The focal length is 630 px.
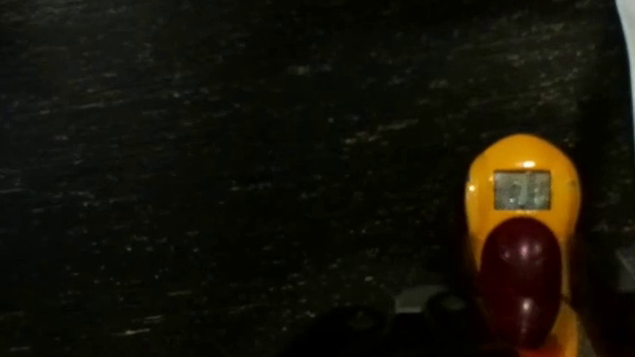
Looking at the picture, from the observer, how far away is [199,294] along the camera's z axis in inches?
7.63

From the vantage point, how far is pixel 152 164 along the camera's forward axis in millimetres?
193

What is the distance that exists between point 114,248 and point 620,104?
15.1 cm

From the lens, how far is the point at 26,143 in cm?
20.1

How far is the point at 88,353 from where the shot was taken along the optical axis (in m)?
0.204

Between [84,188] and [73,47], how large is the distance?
1.58 inches

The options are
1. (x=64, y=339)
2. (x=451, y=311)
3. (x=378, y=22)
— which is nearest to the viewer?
(x=451, y=311)

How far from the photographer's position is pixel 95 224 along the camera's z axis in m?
0.199

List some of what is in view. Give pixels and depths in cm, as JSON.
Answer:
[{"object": "dark table", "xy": [199, 145], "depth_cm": 18.9}]

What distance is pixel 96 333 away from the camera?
0.203 m

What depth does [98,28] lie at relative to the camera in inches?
7.55

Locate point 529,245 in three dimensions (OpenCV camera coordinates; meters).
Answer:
(0.051, 0.016, 0.148)

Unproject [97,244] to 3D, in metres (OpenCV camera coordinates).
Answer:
(-0.064, 0.020, 0.199)

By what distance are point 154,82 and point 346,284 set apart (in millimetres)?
79

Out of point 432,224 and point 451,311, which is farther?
point 432,224

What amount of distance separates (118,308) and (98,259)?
0.016 meters

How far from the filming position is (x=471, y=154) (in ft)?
0.567
